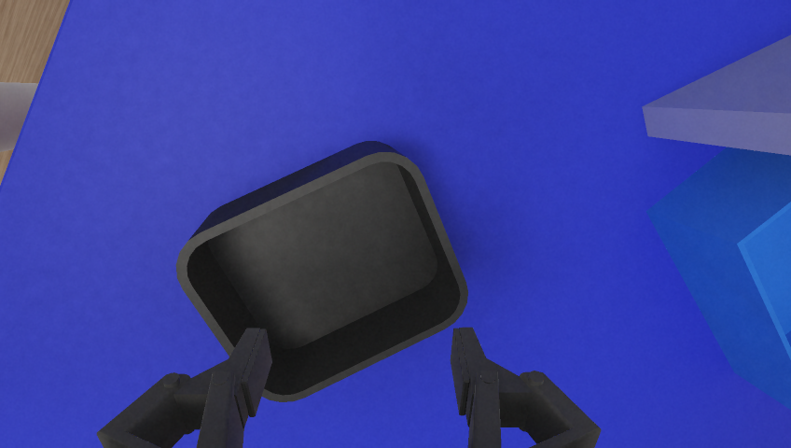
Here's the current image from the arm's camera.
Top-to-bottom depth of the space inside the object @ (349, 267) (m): 0.043
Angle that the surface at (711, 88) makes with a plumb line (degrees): 0
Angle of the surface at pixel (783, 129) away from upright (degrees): 0
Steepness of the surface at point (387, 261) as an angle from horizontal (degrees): 0
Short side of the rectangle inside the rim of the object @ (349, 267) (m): 0.096
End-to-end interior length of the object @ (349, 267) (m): 0.117
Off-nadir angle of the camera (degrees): 20
